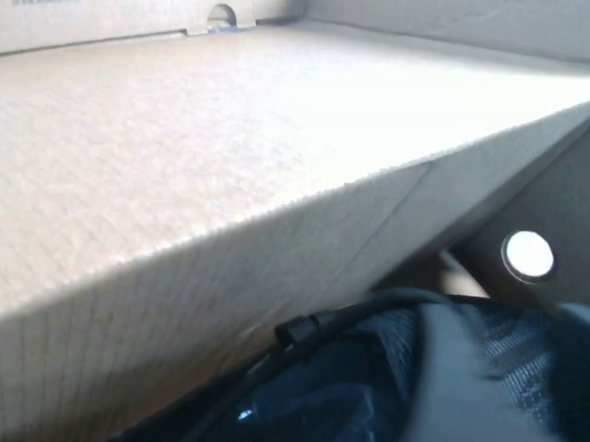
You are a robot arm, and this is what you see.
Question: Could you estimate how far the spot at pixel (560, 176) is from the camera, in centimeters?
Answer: ~25.3 centimeters

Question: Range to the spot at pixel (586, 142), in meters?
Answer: ~0.240 meters

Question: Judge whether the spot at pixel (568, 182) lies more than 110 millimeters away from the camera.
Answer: Yes

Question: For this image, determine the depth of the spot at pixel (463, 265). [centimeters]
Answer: ~30.1 centimeters

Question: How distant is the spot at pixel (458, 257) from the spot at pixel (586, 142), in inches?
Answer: ~3.5 inches

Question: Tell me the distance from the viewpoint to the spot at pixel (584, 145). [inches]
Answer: ~9.5 inches

